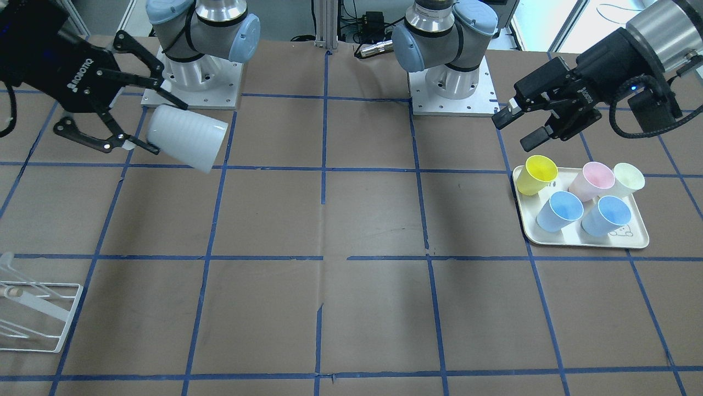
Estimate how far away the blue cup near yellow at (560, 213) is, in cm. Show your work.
Real size ≈ 9.9 cm
Edge pixels: (545, 230), (574, 196)
Size in pixels = √((574 - 545)² + (230 - 196)²) = 45 px
Focal length ≈ 380 px
Depth = focal length × real size / size in pixels = 380 × 9.9 / 45 = 83.6 cm
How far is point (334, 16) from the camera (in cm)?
111.4
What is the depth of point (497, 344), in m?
0.78
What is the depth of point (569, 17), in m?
1.80
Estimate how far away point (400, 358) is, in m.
0.76
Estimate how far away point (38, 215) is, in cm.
86.6
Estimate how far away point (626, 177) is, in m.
0.94
